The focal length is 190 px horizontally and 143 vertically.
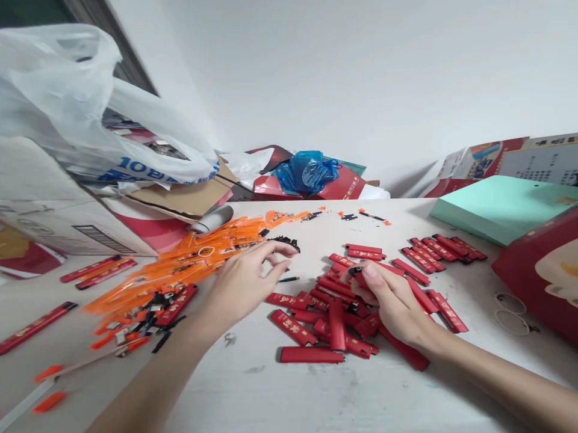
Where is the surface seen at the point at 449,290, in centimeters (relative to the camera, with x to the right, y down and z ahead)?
(27.5, 17.2, 28.2)

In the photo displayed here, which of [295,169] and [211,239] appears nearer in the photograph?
[211,239]

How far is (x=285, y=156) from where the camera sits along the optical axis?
3.024 feet

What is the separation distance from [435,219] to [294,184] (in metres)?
0.539

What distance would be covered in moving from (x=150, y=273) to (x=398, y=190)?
1.222 m

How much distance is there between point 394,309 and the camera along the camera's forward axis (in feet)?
0.585

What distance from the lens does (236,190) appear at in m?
0.922

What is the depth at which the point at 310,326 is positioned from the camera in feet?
0.902

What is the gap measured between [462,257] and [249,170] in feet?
2.581

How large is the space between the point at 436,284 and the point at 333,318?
0.205 meters

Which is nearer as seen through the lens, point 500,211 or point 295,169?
point 500,211

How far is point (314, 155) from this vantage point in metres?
0.864

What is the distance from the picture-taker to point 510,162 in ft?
1.631

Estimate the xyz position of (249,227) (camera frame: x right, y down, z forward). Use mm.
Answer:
(-90, 35, 492)

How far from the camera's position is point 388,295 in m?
0.185

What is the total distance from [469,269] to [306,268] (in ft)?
1.045

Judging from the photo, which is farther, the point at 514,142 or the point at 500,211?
the point at 514,142

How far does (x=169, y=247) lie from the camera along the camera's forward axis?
1.492ft

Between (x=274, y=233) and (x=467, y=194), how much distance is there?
497mm

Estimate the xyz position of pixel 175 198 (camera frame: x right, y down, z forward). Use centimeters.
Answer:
(-20.7, -4.5, 41.0)

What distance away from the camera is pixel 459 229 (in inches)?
15.80
